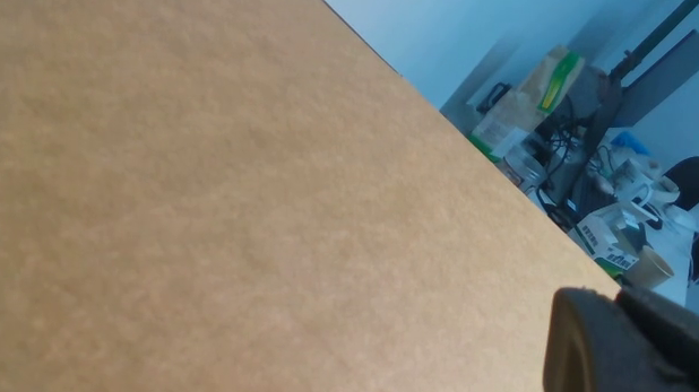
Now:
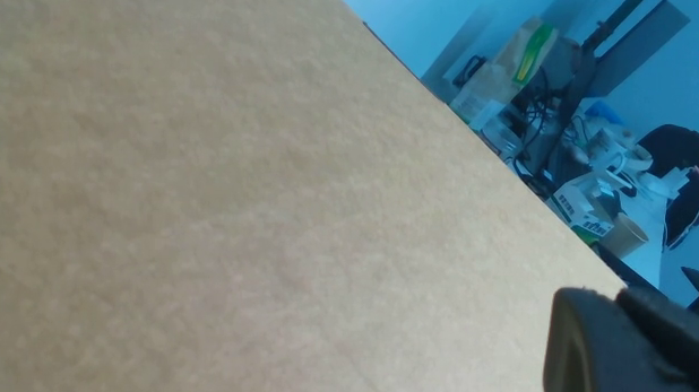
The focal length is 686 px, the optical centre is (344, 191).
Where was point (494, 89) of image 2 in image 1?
[519, 117]
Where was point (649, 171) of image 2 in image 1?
[676, 203]
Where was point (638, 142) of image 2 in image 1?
[665, 174]
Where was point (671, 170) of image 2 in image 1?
[698, 202]
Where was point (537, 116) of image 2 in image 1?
[562, 145]
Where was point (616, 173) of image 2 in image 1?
[642, 205]
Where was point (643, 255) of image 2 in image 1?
[667, 290]
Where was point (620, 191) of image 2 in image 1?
[646, 223]
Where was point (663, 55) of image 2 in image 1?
[692, 87]
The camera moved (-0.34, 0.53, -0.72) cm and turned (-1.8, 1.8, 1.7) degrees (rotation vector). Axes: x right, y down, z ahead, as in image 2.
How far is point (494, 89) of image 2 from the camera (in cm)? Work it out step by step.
In image 1: (519, 117)
Lens distortion: small
Corrected for the turn = (519, 117) rotated by (1.8, -1.8, -1.7) degrees = (494, 91)
Disparity in y = 91 − 89 = 2 px, too small to triangulate
Depth ≈ 133.0 cm
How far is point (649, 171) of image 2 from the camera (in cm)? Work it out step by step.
In image 1: (676, 203)
Lens distortion: small
Corrected for the turn = (676, 203) rotated by (1.8, -1.8, -1.7) degrees = (650, 172)
Disparity in x = 650 − 649 = 1 px, too small to triangulate
Depth ≈ 166.6 cm
